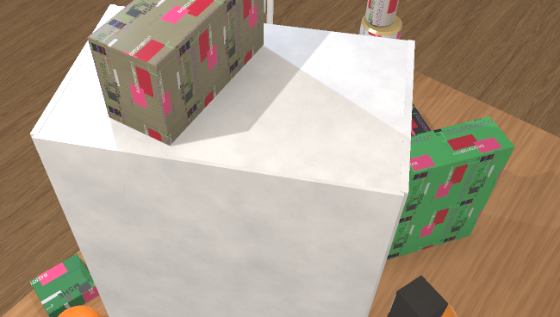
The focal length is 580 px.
**Question:** distance camera pixel x=112, y=55
[cm] Roughly is fine.
**Answer:** 46 cm.

**Question:** Given pixel x=133, y=175 and pixel x=45, y=274, return the one closer to the camera.
**Answer:** Pixel x=133, y=175.

**Question:** Which is nearest the camera out of pixel x=549, y=127 and pixel x=219, y=12?
**Answer:** Pixel x=219, y=12.

**Question:** From where this photo was taken, how far away is pixel x=288, y=208 in cm? Roughly is fine.
**Answer:** 52 cm.

**Question:** Distance of pixel x=45, y=274 relative to pixel x=288, y=208 in cm? Roughly is fine.
**Answer:** 54 cm.

**Question:** Distance between pixel x=112, y=55 and pixel x=302, y=133 please
[cm] Roughly is fine.
**Answer:** 18 cm.

**Question:** I'm checking: pixel x=302, y=133 further than 120 cm from the camera?
**Answer:** No.

